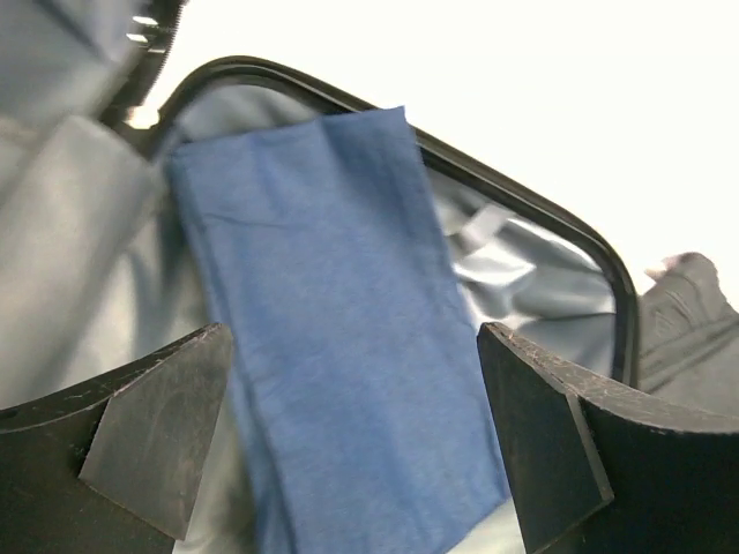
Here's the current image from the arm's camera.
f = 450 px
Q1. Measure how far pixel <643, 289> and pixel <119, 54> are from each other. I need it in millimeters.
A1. 612 millimetres

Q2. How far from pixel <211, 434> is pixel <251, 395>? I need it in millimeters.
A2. 183 millimetres

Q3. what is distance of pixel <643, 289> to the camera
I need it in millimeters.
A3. 582 millimetres

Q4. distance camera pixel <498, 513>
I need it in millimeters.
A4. 389 millimetres

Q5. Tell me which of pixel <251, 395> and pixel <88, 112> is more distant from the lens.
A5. pixel <251, 395>

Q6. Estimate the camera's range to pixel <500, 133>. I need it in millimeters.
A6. 510 millimetres

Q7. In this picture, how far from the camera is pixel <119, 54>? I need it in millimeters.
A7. 277 millimetres

